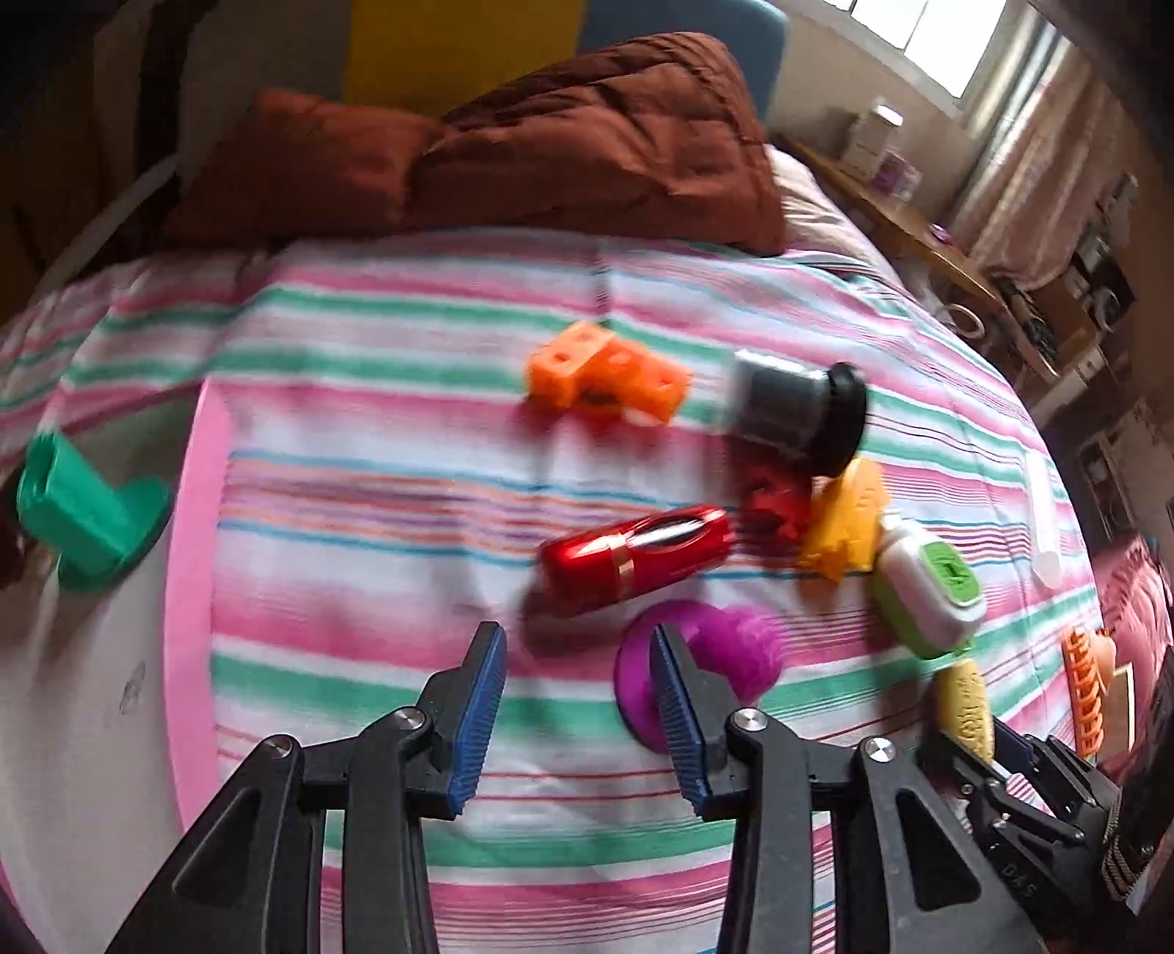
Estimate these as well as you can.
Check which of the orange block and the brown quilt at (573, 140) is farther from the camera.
brown quilt
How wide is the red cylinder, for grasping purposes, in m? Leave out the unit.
0.024
